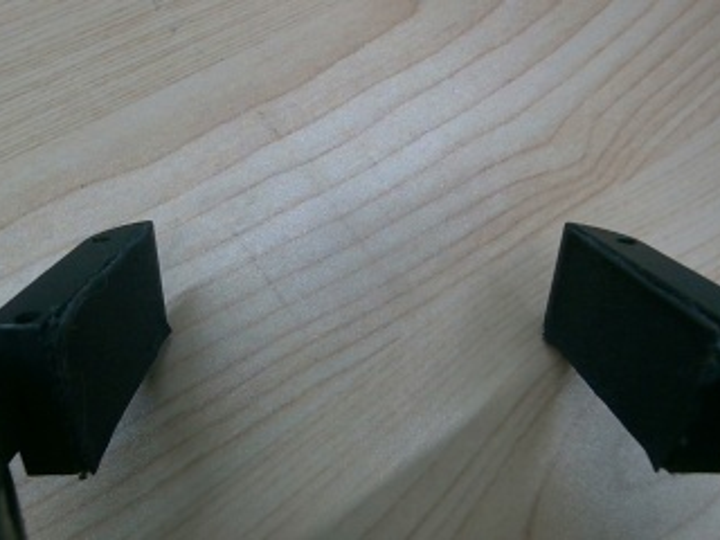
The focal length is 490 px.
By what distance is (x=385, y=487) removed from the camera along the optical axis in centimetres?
9.4

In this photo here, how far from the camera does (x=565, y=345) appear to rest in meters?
0.10

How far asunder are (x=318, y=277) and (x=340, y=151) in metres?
0.04

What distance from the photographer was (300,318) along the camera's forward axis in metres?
0.11

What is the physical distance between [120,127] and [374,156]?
6.6cm

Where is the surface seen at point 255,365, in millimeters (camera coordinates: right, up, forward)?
(-22, -20, 101)

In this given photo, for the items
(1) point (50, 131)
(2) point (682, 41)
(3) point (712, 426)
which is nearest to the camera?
(3) point (712, 426)

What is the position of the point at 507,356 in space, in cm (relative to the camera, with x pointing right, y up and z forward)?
(3.1, -1.9, 10.7)

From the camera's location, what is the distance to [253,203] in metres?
0.12

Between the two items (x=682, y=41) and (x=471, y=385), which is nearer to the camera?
(x=471, y=385)

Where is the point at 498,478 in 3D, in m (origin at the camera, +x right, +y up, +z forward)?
(0.027, -0.041, 0.097)

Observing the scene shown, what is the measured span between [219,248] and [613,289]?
7.9 centimetres

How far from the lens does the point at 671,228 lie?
0.403ft

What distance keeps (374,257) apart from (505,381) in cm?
3.9

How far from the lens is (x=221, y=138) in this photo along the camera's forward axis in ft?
0.40

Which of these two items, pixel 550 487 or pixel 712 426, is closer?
pixel 712 426

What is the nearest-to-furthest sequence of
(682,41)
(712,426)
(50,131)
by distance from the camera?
(712,426)
(50,131)
(682,41)

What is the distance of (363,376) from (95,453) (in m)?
0.05

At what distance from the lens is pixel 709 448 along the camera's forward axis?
70 mm

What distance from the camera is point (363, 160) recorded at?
12.4 centimetres

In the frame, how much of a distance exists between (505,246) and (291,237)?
0.05 metres

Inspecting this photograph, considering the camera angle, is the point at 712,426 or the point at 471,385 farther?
the point at 471,385

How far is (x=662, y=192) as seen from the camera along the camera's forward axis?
127mm
